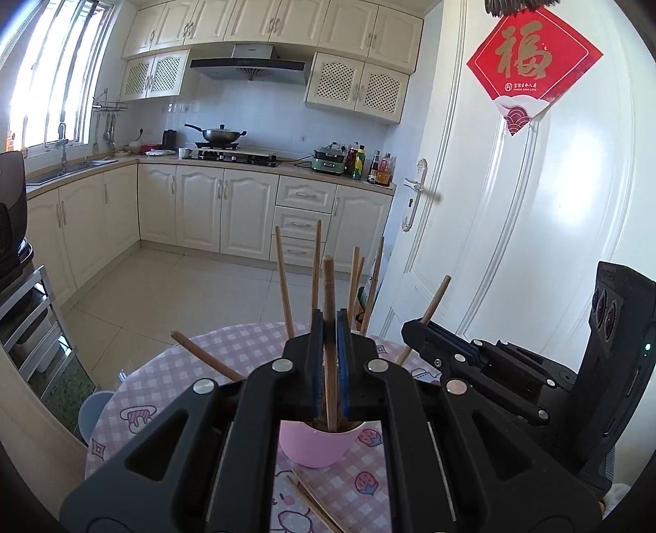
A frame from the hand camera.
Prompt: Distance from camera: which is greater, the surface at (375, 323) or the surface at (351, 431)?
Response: the surface at (375, 323)

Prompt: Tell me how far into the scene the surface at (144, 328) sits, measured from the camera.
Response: 1067 mm

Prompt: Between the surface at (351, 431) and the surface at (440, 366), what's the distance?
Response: 98 mm

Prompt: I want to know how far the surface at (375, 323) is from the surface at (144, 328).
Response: 1213 mm

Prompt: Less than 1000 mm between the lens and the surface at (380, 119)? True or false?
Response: false

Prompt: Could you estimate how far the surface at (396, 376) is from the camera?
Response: 73 mm

